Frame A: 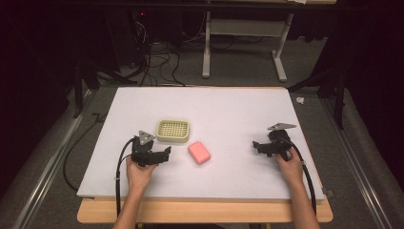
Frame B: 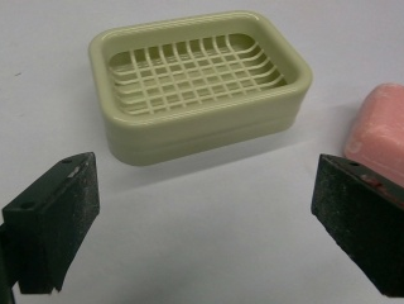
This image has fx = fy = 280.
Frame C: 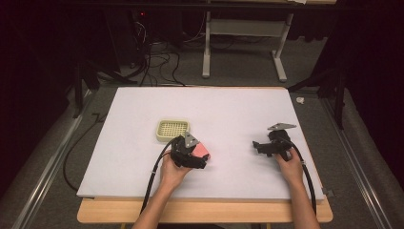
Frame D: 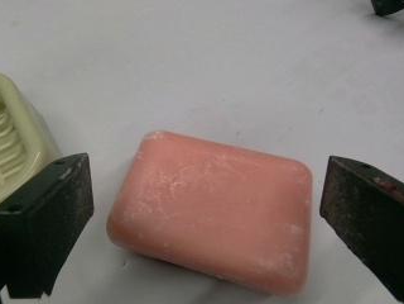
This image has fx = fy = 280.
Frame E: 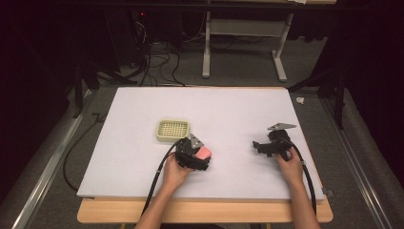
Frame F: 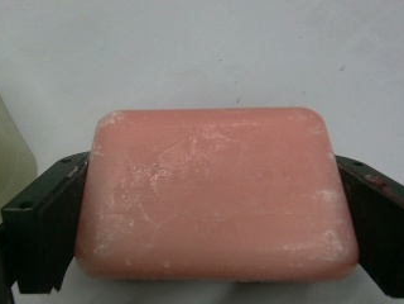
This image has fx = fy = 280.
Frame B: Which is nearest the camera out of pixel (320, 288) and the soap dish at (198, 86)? That's pixel (320, 288).
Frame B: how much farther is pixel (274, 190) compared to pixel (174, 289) Just about 0.03 metres.
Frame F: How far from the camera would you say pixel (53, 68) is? Estimated at 0.14 metres.
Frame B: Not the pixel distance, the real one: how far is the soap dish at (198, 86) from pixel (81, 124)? About 0.08 metres apart.
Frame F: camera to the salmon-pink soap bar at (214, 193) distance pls It's 0.07 metres away.
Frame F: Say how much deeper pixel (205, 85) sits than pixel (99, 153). Close to 0.05 metres.
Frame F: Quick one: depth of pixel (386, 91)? Approximately 0.13 metres.
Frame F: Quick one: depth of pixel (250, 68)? Looks like 0.14 metres.
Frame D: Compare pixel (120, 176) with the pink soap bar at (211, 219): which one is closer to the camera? The pink soap bar at (211, 219), I think.
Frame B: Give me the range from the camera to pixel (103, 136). It's roughly 0.16 metres from the lens.
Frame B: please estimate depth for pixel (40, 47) About 0.20 metres.
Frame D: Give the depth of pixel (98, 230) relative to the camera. Looks like 0.13 metres.
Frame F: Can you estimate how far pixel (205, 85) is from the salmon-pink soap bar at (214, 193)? Estimated: 0.07 metres.
